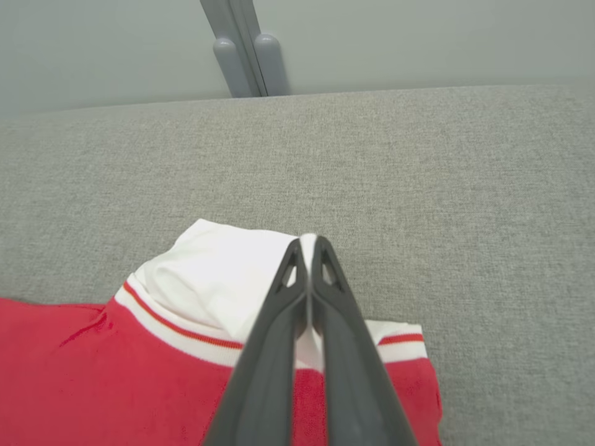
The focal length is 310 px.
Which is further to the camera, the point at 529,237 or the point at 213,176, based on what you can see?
the point at 213,176

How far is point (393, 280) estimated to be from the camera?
0.165 meters

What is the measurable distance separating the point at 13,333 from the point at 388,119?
0.272 metres

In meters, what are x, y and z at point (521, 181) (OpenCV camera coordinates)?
(0.137, -0.026, 0.185)

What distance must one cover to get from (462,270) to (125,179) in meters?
0.226

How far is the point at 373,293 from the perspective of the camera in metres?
0.163

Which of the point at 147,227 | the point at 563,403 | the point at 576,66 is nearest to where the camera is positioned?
the point at 563,403

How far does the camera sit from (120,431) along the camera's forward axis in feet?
0.462

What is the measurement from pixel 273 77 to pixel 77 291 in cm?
46.5

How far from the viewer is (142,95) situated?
591 mm

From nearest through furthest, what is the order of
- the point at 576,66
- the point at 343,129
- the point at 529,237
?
the point at 529,237 → the point at 343,129 → the point at 576,66

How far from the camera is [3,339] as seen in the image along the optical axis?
166 millimetres

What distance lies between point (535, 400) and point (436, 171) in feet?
0.426

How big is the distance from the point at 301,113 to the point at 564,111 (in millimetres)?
188

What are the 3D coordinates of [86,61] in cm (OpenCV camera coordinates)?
(-37.3, -28.7, 52.5)

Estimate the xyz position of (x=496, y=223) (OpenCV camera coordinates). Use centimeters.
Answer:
(11.4, 0.0, 17.4)

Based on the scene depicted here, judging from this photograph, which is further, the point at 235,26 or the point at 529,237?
the point at 235,26

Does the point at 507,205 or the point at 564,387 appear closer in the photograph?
the point at 564,387

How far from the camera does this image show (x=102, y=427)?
0.142 m

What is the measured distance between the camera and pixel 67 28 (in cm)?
46.7

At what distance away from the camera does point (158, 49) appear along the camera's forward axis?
0.495 metres

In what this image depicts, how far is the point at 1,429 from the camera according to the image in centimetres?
14.6

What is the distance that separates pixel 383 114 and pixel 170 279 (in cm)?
18.3
